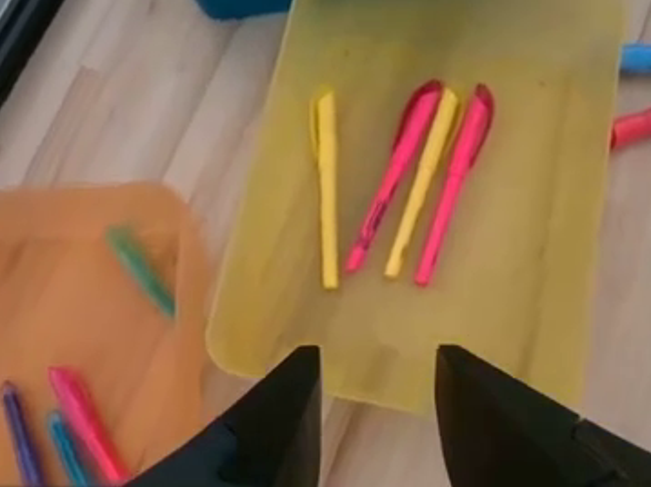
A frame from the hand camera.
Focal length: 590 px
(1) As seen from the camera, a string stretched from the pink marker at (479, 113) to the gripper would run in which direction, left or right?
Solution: left
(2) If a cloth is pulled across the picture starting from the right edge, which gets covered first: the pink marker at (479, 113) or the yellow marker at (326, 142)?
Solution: the pink marker
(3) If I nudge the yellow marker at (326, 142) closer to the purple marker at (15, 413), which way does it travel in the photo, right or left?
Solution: left
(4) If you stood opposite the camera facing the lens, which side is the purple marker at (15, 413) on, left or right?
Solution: right
